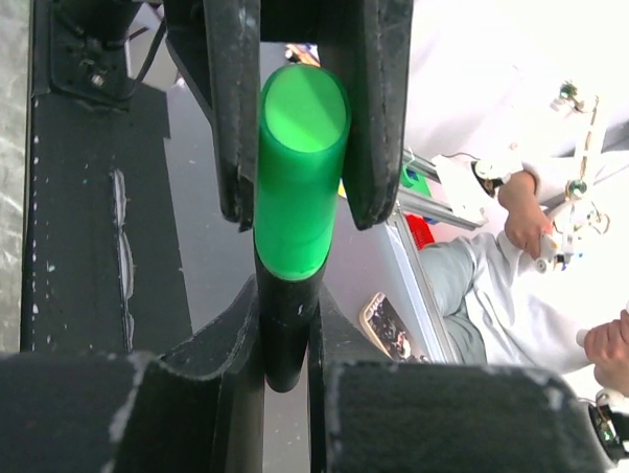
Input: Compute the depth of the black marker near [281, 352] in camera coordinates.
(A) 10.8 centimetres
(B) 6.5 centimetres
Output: A
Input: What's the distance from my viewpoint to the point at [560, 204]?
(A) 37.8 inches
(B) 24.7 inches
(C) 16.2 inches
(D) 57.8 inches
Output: A
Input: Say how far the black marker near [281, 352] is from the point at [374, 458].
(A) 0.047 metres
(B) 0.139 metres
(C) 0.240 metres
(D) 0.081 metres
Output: D
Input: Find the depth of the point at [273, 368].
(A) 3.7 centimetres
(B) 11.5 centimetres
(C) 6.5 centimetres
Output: B
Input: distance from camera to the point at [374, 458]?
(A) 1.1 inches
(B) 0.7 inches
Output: A
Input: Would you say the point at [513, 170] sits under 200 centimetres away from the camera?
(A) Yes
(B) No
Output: A
